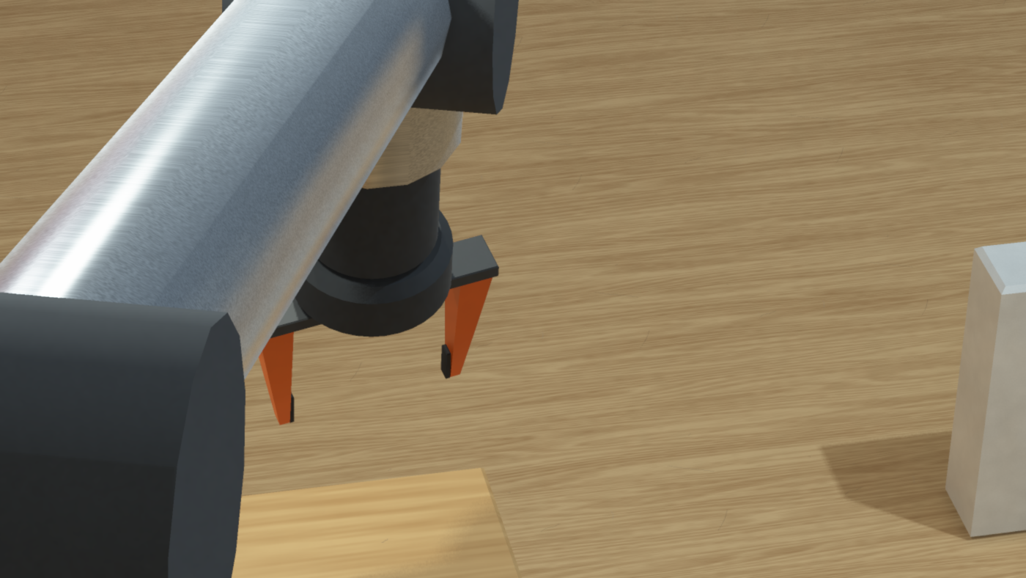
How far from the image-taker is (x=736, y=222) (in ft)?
9.050

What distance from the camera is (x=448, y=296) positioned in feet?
4.268

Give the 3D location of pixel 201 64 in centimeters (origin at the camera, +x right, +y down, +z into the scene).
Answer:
(-8.7, -6.3, 93.1)

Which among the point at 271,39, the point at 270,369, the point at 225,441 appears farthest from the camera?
the point at 270,369

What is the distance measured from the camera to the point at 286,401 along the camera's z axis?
4.257 feet

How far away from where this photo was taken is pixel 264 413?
2.530 meters

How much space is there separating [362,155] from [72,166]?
1.880 meters

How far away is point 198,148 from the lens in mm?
853

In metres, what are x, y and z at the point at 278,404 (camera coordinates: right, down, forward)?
(-0.091, 0.045, 1.297)

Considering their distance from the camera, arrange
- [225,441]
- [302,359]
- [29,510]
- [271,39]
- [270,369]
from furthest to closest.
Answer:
[302,359], [270,369], [271,39], [225,441], [29,510]

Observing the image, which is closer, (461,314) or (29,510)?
(29,510)

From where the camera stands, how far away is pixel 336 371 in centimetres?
257.6

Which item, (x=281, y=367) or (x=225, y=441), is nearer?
(x=225, y=441)

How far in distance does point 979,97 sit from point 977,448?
2.034 ft

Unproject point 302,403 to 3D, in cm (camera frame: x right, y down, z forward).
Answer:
(-16.0, 8.7, 254.1)

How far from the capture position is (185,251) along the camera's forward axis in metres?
0.793

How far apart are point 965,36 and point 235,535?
2.329 metres

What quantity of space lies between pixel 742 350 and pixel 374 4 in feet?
5.270

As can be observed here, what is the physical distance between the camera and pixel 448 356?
1319mm

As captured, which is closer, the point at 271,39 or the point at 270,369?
the point at 271,39

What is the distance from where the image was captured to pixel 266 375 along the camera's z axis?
1.284 metres

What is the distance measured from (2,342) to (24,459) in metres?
0.029

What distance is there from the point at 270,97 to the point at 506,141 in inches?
76.62
